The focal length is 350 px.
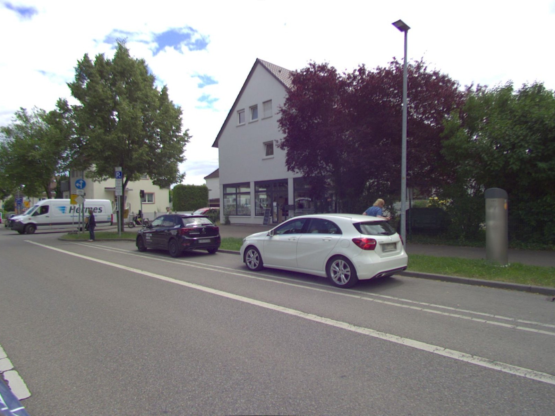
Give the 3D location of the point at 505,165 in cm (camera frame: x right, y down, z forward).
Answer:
(667, -121, 1042)

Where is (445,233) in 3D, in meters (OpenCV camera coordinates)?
(7.01, 1.03, 14.74)

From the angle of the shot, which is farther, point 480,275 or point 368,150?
point 368,150

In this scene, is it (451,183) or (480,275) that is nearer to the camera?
(480,275)

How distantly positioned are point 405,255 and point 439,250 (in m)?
4.71

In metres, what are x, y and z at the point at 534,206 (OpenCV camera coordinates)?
(7.75, -0.06, 10.81)

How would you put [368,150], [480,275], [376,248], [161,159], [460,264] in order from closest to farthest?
[376,248] → [480,275] → [460,264] → [368,150] → [161,159]

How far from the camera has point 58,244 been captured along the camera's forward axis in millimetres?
16829

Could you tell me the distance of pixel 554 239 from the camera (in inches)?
406

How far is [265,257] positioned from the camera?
8.31m

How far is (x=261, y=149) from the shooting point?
24.0 metres

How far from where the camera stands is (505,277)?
7.06 m

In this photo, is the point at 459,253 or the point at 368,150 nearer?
the point at 459,253

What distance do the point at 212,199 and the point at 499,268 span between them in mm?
50360

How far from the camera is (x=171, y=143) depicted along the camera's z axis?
22856 mm

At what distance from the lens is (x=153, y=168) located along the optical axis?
69.1ft

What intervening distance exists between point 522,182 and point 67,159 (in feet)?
72.9

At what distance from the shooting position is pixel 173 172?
2038cm

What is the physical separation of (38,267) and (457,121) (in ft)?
43.7

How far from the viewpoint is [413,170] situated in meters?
14.9

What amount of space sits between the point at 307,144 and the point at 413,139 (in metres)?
4.12

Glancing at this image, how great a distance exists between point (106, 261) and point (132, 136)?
15.4 m

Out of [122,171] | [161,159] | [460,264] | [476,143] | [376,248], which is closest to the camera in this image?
[376,248]
